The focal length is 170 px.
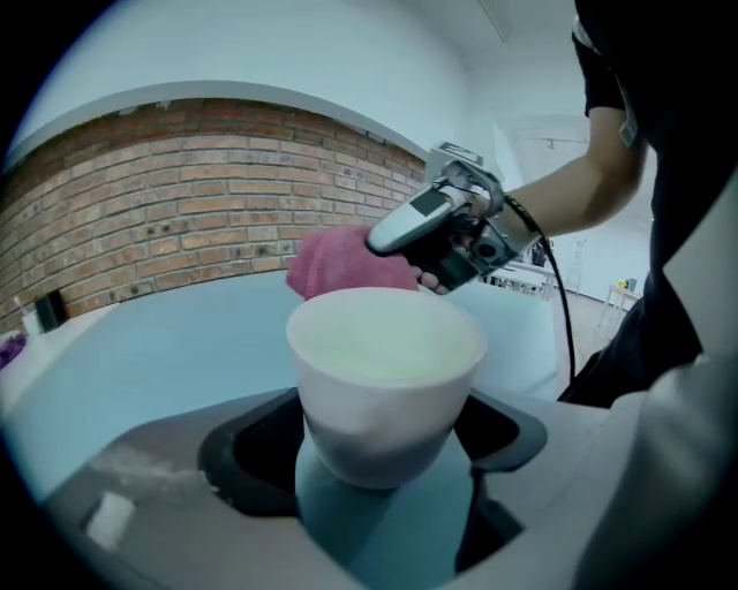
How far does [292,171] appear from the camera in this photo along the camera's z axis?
52.3 cm

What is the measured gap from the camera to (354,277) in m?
0.124

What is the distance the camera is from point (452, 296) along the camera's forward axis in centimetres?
39.9

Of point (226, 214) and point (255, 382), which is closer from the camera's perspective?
point (255, 382)

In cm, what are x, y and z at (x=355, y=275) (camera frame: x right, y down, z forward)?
(-1.2, -1.7, 12.4)

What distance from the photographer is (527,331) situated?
0.238m

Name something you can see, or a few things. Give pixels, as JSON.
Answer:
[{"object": "white mug", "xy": [385, 370]}]

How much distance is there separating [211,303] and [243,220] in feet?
1.138

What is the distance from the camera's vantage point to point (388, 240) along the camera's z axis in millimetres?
126

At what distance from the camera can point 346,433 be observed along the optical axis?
0.070 meters

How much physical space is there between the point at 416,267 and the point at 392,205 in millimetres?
842

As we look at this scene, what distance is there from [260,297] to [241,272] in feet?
0.968

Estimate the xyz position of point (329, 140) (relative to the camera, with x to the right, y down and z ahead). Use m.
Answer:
(-0.178, -0.660, 0.554)

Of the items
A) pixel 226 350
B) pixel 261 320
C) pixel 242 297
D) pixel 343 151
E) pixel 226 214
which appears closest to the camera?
pixel 226 350

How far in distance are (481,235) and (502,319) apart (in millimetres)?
225

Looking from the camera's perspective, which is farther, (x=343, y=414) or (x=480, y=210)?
(x=480, y=210)

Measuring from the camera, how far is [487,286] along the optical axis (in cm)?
51.9

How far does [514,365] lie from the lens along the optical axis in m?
0.162
